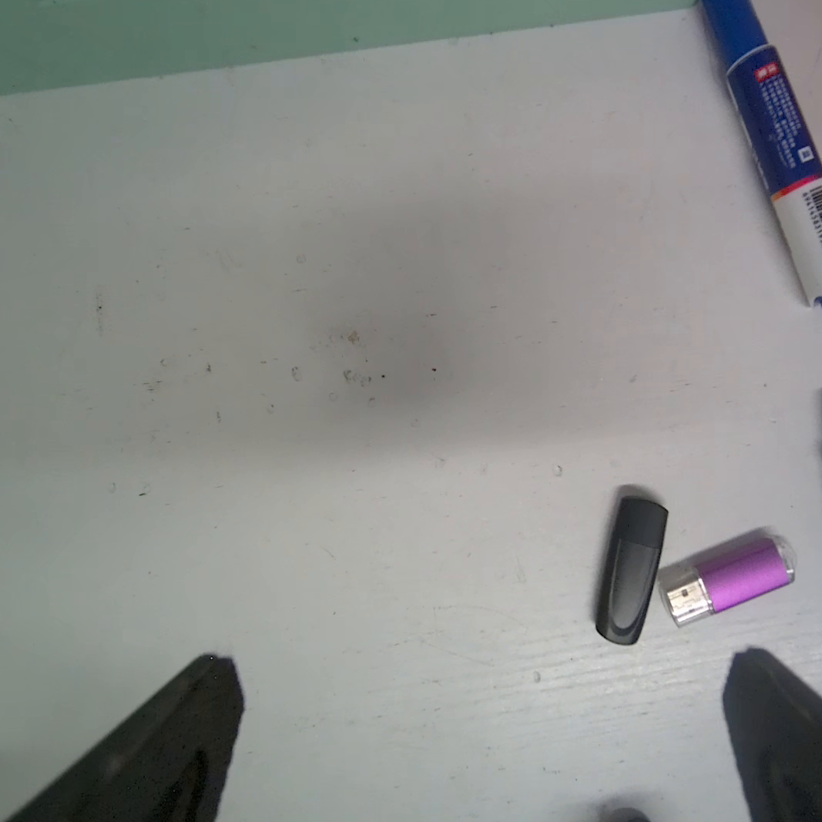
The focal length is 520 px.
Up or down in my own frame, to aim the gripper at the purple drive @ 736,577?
down
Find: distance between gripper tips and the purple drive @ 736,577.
14.2 cm
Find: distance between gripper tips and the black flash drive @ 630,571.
11.8 cm
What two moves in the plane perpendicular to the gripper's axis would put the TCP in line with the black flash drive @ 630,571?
right 5.5 cm, down 6.1 cm
